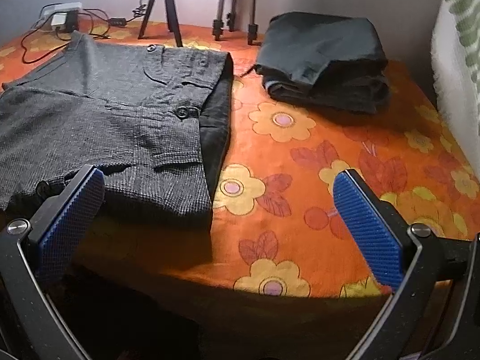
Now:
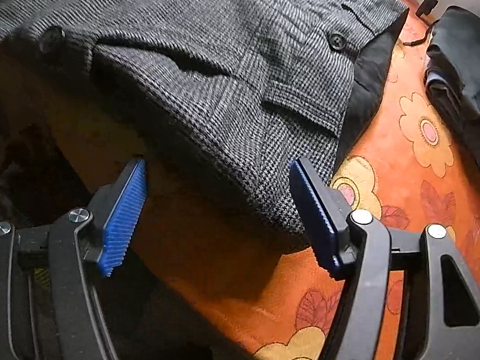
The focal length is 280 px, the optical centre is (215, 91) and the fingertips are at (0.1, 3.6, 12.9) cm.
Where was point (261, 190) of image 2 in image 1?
[169, 203]
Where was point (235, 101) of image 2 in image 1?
[138, 174]
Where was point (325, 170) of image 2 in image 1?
[200, 181]
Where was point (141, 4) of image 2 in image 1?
[68, 154]
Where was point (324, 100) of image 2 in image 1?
[184, 149]
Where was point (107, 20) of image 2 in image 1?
[58, 170]
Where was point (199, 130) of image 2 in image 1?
[125, 191]
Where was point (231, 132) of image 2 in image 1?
[142, 186]
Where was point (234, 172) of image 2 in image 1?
[151, 200]
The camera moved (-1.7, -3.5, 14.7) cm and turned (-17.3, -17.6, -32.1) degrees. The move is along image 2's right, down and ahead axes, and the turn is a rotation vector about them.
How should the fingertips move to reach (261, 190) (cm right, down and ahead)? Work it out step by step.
Match in image 1: (169, 203)
Lens distortion: small
Corrected for the turn = (169, 203) rotated by (17.3, 17.6, 32.1) degrees = (226, 100)
Parallax in y = 100 − 190 = -90 px
Pixels from centre = 100 − 91 = 9 px
Depth = (focal length × move down − pixels from centre × move ahead) ÷ parallax = (280 × (-3.5) − 9 × 14.7) ÷ (-90) = (-980 − 132.3) ÷ (-90) = -1112.3 ÷ (-90) = 12.4 cm
Right of the camera ≈ 2.1 cm
Down from the camera ≈ 4.6 cm
From the fingertips = (right, down, depth) − fingertips = (2.1, 4.6, 12.4) − (0.1, 3.6, 12.9) = (2.0, 1.0, -0.5) cm
Is that point where the fingertips would close? yes
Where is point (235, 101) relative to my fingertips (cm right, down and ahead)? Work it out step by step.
Match in image 1: (138, 174)
Lens distortion: too large to triangulate
Estimated depth ≈ 15.9 cm
Right of the camera = (x − centre x) × depth ÷ focal length = (235 − 215) × 15.9 ÷ 280 = 1.1 cm
Down from the camera = (y − centre y) × depth ÷ focal length = (101 − 91) × 15.9 ÷ 280 = 0.6 cm
From the fingertips = (right, down, depth) − fingertips = (1.1, 0.6, 15.9) − (0.1, 3.6, 12.9) = (1.0, -3.0, 3.0) cm
Is that point where the fingertips would close? no
